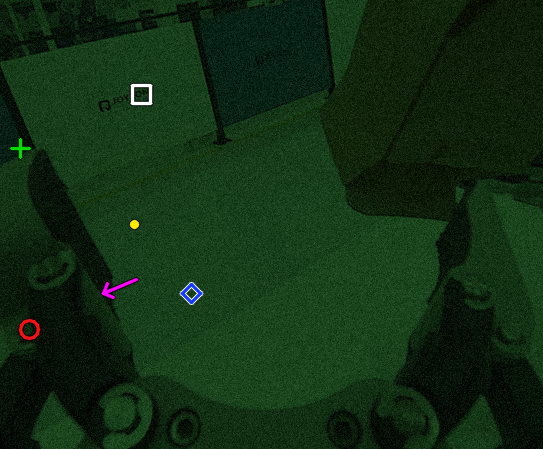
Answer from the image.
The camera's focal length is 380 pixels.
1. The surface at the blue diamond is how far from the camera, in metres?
1.75 m
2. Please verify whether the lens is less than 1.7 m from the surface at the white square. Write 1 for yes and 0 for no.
0
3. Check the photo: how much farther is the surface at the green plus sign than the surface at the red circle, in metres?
2.47 m
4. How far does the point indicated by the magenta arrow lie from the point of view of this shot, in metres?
0.09 m
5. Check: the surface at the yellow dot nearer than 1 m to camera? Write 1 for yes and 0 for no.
0
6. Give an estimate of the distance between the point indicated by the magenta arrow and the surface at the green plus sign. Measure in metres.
3.07 m
